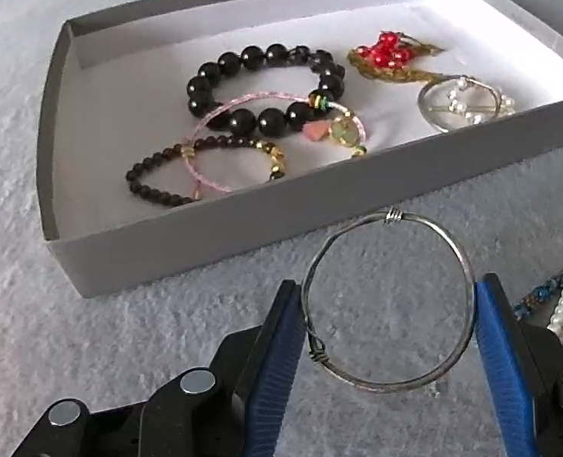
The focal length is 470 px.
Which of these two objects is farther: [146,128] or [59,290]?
[146,128]

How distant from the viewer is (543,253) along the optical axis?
0.585 feet

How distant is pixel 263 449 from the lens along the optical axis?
80 mm

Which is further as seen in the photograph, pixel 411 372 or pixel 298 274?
pixel 298 274

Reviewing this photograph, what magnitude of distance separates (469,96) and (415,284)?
0.126m

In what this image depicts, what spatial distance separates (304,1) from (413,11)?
0.086 m

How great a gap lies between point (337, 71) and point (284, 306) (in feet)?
0.583

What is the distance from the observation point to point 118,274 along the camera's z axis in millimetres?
168

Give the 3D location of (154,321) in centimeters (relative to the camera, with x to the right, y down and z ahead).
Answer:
(-4.9, 3.5, 17.0)

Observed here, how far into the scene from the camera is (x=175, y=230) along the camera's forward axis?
0.161 meters

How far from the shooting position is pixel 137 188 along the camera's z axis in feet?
0.679

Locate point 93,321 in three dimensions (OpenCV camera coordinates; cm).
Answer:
(-7.5, 3.7, 17.1)

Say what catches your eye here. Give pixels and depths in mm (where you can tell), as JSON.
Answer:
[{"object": "grey tray", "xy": [315, 198], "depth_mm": 175}, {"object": "black bead bracelet", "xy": [232, 65]}, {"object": "silver wire bangle", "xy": [383, 376]}]

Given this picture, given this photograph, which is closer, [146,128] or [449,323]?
[449,323]

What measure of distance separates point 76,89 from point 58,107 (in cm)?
4.6

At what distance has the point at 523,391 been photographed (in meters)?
0.071

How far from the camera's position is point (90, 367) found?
15.8cm

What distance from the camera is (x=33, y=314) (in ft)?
0.567
